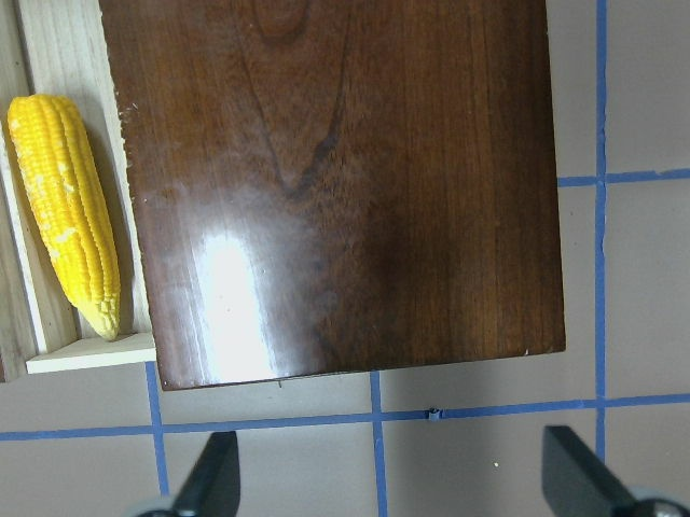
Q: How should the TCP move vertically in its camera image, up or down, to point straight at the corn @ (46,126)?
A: Up, as the camera sees it.
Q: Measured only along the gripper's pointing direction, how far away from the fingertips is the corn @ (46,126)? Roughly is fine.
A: 21 cm.
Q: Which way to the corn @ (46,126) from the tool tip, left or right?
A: Going by the photo, left.
